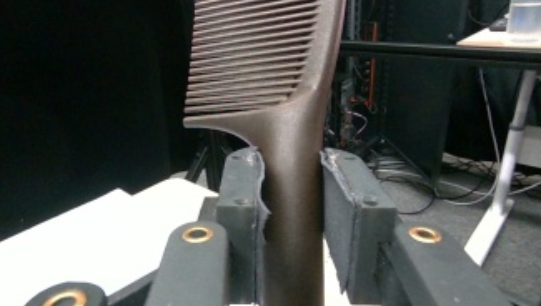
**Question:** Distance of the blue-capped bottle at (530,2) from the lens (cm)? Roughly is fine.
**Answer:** ~85 centimetres

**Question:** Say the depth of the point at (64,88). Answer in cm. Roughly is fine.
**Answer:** ~108 centimetres

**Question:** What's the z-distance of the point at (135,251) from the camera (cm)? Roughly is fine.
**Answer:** ~38 centimetres

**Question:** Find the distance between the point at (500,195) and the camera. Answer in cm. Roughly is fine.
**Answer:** ~137 centimetres

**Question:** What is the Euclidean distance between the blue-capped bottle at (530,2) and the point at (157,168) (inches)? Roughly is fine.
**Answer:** ~51 inches

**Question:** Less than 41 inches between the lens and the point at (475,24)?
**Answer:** No

